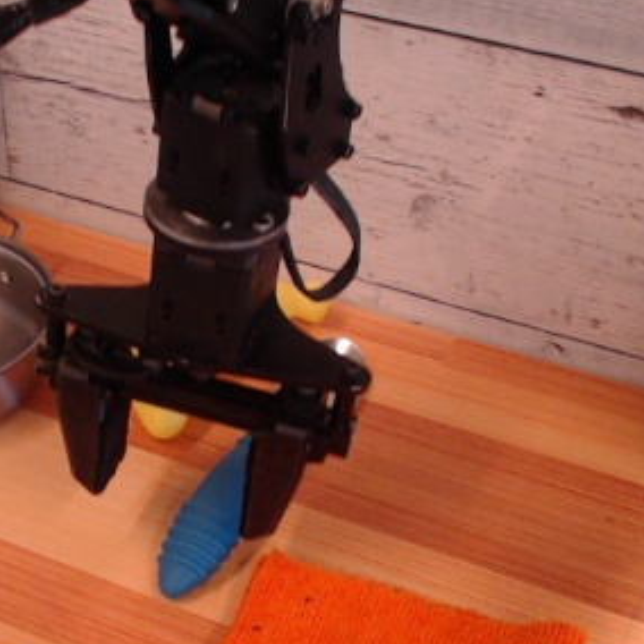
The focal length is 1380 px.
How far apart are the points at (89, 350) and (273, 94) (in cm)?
10.2
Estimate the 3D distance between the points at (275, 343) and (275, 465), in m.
0.036
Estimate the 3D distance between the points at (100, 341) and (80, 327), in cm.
0.9
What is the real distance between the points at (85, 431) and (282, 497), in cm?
6.5
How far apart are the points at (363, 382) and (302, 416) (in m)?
0.021
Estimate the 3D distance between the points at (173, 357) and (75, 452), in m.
0.055
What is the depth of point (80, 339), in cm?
41.9
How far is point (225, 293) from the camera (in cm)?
38.2
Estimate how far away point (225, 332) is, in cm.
39.1
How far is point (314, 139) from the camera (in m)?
0.358
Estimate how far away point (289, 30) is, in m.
0.322
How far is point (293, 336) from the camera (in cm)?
41.1
